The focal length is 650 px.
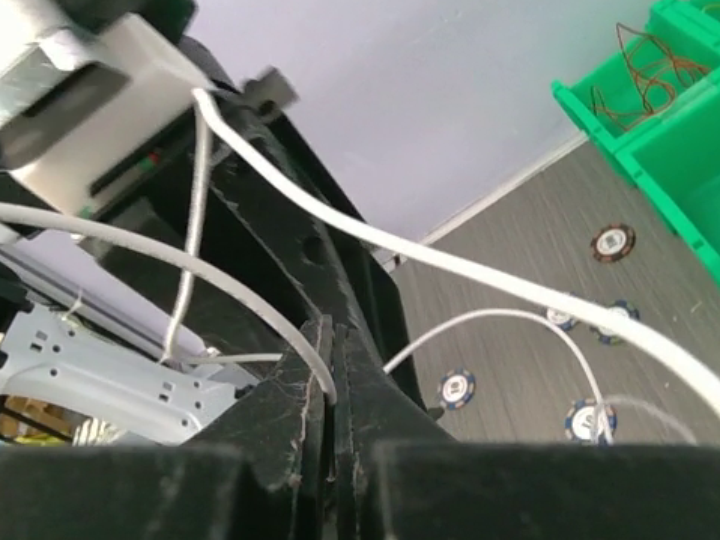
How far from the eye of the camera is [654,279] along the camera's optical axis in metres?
0.543

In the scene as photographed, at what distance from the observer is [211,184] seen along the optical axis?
0.188m

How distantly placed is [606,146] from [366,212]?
1.098 ft

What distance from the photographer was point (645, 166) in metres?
0.535

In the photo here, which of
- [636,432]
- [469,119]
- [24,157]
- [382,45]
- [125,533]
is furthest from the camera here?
[469,119]

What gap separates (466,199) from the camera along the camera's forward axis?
2.641 feet

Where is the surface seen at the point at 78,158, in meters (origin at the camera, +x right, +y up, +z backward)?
(-0.080, 0.032, -0.183)

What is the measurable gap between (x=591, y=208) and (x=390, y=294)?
44.2 cm

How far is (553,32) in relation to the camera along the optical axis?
2.226ft

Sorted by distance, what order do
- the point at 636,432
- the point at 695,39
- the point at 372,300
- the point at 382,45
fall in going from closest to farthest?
the point at 372,300, the point at 636,432, the point at 695,39, the point at 382,45

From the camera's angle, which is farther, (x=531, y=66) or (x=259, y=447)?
(x=531, y=66)

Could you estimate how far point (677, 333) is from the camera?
1.658 ft

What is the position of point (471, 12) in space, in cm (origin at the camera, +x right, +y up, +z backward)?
(11.2, 26.1, -65.7)

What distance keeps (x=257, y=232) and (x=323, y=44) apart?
520 mm

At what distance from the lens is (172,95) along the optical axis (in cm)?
18.1

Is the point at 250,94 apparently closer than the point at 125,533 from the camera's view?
No

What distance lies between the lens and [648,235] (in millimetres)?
569

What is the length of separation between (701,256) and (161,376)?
0.416 meters

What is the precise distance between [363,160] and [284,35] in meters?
0.173

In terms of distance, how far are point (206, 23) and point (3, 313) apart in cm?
34.0

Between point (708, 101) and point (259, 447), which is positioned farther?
point (708, 101)

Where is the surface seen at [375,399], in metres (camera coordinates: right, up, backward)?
(0.002, -0.019, -0.097)

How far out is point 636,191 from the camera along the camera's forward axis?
0.605 metres
